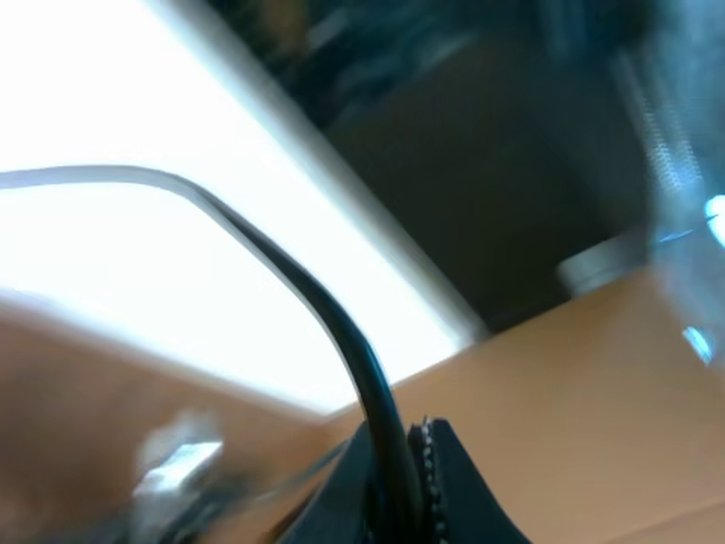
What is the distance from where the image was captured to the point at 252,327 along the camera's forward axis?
775mm

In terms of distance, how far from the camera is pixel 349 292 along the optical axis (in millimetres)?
765

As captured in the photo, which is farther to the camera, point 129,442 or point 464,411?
point 464,411

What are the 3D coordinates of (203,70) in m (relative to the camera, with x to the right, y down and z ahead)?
(-0.139, -0.177, 0.443)

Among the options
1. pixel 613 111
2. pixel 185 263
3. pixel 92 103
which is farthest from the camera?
pixel 613 111

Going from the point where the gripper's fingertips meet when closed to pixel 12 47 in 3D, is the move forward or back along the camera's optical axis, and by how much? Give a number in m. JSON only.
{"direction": "forward", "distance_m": 0.294}

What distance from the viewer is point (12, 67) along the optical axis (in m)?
0.400

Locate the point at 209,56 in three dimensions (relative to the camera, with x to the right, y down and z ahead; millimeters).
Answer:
(-135, -191, 448)

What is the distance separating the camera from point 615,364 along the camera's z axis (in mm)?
865

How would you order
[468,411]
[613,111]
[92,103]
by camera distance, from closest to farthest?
[92,103] → [613,111] → [468,411]

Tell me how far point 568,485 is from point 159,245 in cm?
76.3

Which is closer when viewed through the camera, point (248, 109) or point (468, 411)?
point (248, 109)

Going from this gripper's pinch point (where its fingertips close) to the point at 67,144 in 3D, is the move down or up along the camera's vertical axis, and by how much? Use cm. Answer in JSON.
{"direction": "up", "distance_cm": 14.8}

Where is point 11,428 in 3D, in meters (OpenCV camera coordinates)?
(-0.370, 0.166, 0.548)

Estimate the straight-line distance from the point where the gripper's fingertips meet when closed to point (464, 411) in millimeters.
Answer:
948

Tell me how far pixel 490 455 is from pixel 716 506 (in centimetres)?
37.3

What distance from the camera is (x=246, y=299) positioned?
2.352 feet

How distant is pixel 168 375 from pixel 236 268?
0.809ft

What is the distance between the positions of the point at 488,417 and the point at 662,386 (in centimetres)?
32.2

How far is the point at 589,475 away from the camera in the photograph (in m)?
0.820

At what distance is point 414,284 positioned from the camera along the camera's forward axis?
0.811m

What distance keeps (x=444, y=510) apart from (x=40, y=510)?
2.038ft

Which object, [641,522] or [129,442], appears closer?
[129,442]

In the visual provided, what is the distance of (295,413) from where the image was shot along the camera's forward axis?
104.5cm

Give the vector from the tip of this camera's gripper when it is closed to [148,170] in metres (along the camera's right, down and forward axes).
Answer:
(-0.217, -0.134, 0.407)

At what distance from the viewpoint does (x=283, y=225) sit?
612 mm

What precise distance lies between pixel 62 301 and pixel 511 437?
764 mm
